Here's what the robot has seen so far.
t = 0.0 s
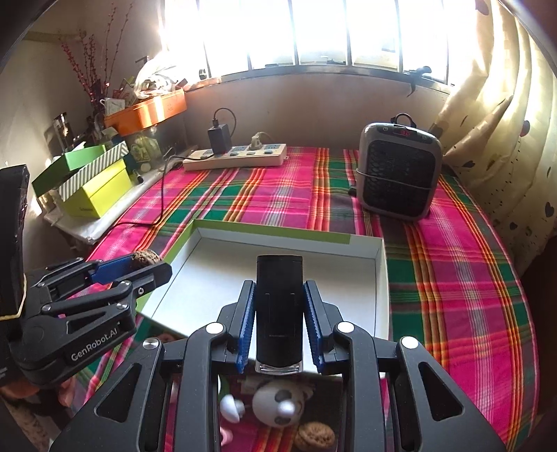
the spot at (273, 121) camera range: 22 inches.
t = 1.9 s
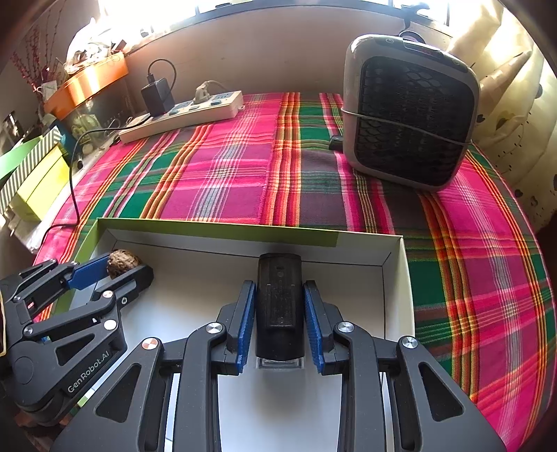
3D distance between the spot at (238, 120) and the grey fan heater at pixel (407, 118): 10 inches.
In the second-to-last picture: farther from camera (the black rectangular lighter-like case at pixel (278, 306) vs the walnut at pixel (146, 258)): The walnut.
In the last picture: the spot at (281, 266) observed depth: 5 inches.
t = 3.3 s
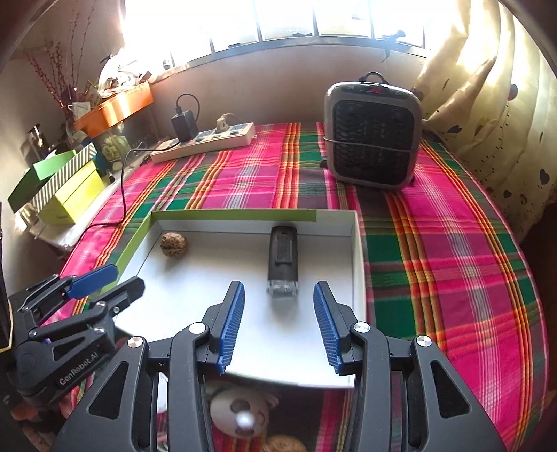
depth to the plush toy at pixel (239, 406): 4 inches.
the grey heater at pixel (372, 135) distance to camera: 8 inches.
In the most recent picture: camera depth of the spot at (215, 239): 9 inches.
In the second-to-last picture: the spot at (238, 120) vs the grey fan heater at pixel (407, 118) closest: The grey fan heater at pixel (407, 118).
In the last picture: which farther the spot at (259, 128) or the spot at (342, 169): The spot at (259, 128).
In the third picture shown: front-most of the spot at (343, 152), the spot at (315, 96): The spot at (343, 152).
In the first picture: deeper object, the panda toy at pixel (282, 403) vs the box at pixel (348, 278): The box.
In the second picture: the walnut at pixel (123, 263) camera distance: 5 inches.
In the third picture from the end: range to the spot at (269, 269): 5 inches.
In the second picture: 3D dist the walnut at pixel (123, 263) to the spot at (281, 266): 5 inches.
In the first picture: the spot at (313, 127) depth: 21 inches.
